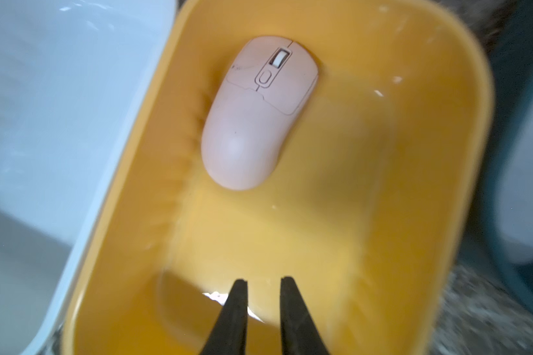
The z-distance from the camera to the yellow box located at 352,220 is 16.5 cm.
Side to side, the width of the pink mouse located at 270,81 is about 5.3 cm.
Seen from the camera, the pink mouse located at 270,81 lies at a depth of 14.3 cm.
